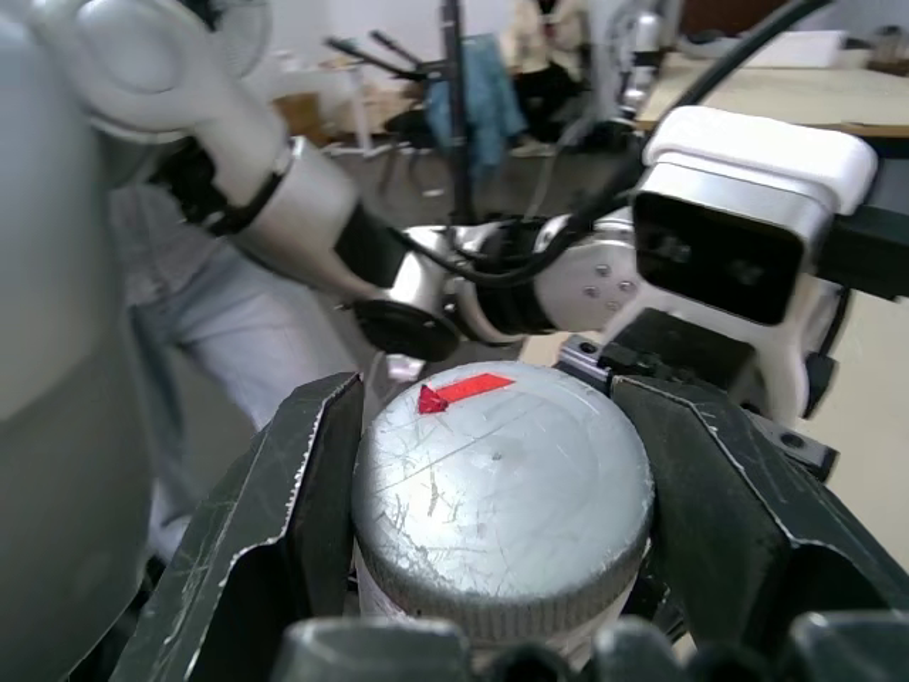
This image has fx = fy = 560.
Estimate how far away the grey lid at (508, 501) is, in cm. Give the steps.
Actual size ≈ 4.2 cm
Edge pixels: (352, 501), (651, 501)
Apparent size = 651 - 352 = 299 px
Distance from the camera = focal length * actual size / apparent size = 560 * 4.2 / 299 = 7.9 cm
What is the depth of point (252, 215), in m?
0.282
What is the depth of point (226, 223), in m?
0.283
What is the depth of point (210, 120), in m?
0.251
